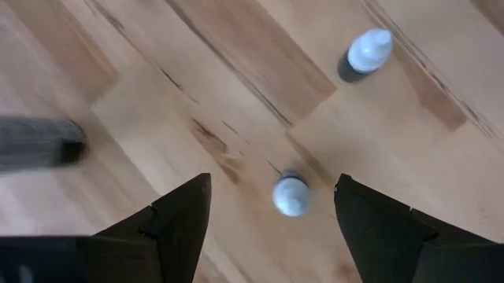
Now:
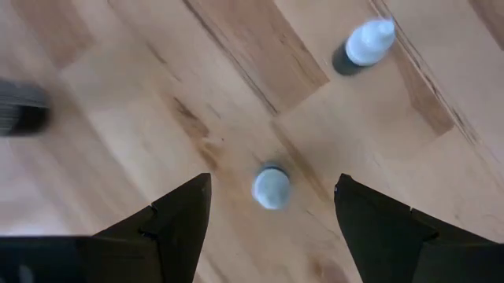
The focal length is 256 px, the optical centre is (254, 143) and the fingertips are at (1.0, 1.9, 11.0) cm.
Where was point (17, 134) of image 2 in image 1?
[59, 166]
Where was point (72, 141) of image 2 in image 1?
[107, 168]
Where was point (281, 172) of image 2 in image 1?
[299, 180]
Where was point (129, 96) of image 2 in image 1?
[153, 121]
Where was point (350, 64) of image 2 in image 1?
[353, 72]
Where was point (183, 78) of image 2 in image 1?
[199, 99]
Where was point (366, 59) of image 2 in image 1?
[368, 67]
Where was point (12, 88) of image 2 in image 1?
[50, 125]
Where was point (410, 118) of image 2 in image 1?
[421, 117]
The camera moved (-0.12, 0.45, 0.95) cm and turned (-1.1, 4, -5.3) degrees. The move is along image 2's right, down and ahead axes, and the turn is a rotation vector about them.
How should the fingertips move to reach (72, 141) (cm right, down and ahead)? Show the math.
Match in image 1: (107, 168)
Lens distortion: small
Without the rotation = (107, 168) rotated by (1.1, -4, 5.3) degrees = (81, 149)
Parallax in x = 81 - 72 = 9 px, too small to triangulate
Estimated depth ≈ 15.8 cm
Right of the camera = (x - centre x) · depth / focal length = (72 - 254) · 15.8 / 256 = -11.2 cm
Down from the camera = (y - centre y) · depth / focal length = (141 - 143) · 15.8 / 256 = -0.1 cm
From the fingertips = (right, down, depth) - fingertips = (-11.2, -0.1, 15.8) - (1.0, 1.9, 11.0) = (-12.2, -2.0, 4.8) cm
Would closing now pinch that exact spot? no
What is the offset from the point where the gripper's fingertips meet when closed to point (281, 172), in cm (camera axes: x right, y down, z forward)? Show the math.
Match in image 1: (299, 180)
Lens distortion: small
Without the rotation = (299, 180) rotated by (1.1, -4, 5.3) degrees = (277, 178)
Parallax in y = 178 - 172 = 6 px, too small to triangulate
Estimated depth ≈ 13.1 cm
Right of the camera = (x - centre x) · depth / focal length = (281 - 254) · 13.1 / 256 = 1.4 cm
Down from the camera = (y - centre y) · depth / focal length = (172 - 143) · 13.1 / 256 = 1.5 cm
From the fingertips = (right, down, depth) - fingertips = (1.4, 1.5, 13.1) - (1.0, 1.9, 11.0) = (0.4, -0.4, 2.1) cm
Would closing now pinch that exact spot? no
